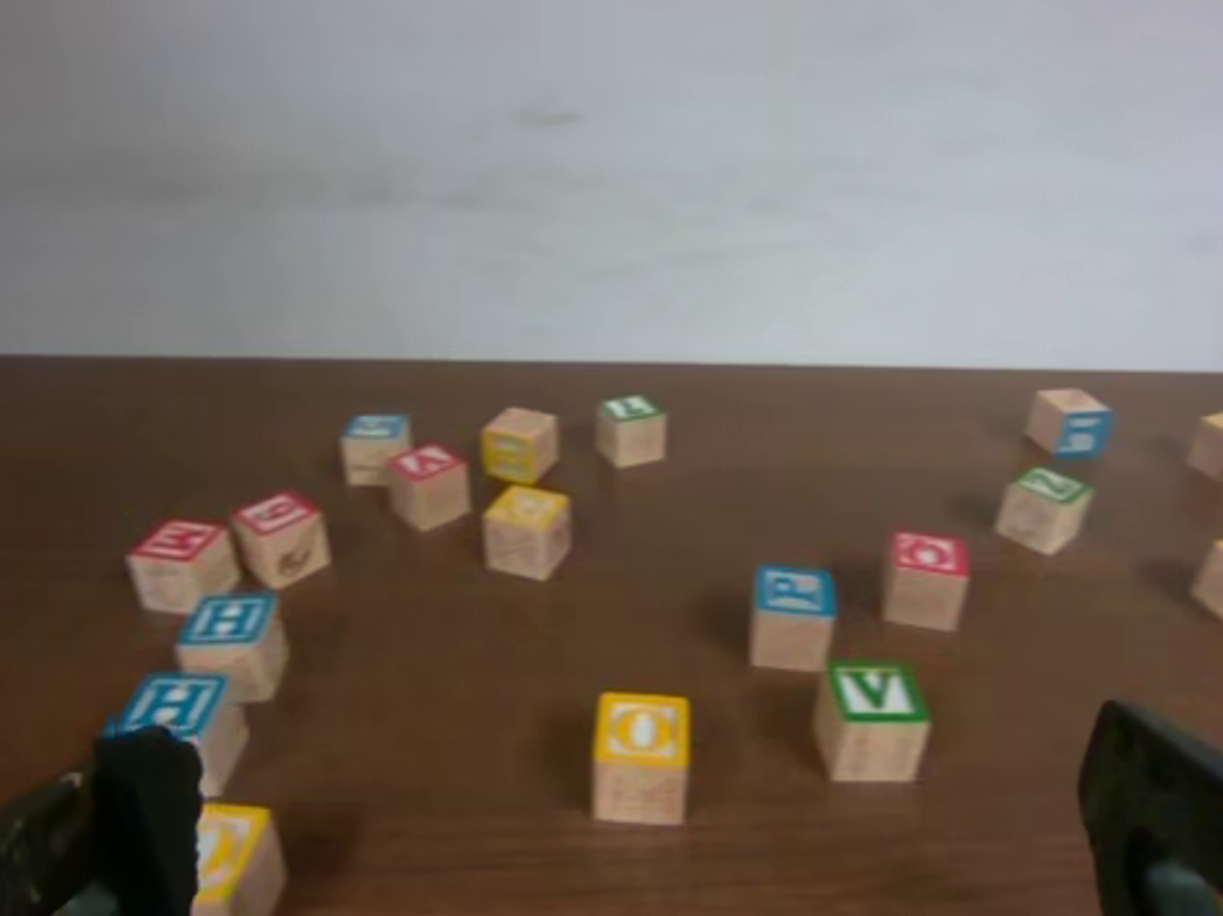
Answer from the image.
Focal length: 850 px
Q: Jaw opening for the yellow block near <641, 719> in millimeters? Roughly is fine. Answer in JSON.
A: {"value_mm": 32}
Q: Distance from the yellow block near <641, 719> to the cube near <183, 563> in millimeters? Roughly is fine. Answer in JSON.
A: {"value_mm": 222}
Q: If I'm looking through this camera, how far away is the cube near <183, 563> in millimeters? Roughly is fine. Answer in JSON.
A: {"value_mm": 374}
